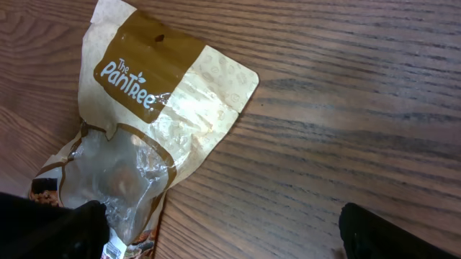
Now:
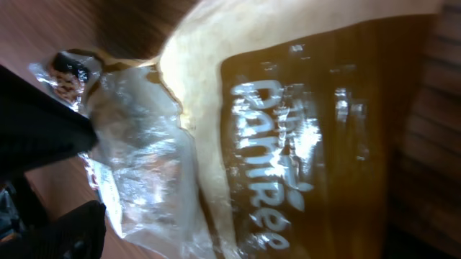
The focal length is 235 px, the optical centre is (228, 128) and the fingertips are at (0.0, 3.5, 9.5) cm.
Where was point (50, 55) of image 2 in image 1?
[29, 185]
